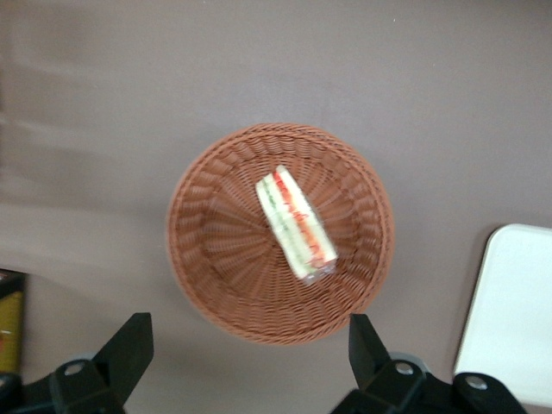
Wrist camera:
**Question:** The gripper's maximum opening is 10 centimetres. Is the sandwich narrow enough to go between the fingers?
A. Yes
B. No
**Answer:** A

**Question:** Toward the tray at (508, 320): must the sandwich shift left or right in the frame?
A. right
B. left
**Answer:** A

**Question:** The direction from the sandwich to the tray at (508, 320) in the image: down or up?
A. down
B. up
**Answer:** A

